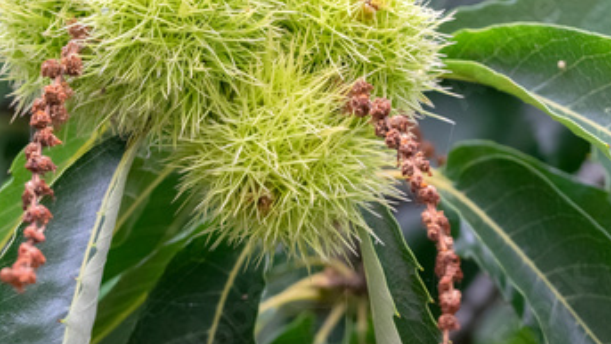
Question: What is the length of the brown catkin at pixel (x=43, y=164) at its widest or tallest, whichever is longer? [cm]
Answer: Approx. 7 cm.

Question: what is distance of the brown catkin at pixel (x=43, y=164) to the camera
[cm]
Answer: Approx. 30 cm.

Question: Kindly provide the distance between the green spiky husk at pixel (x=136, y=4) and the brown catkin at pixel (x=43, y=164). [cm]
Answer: Approx. 5 cm.

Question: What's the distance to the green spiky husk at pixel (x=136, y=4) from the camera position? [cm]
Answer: Approx. 31 cm.

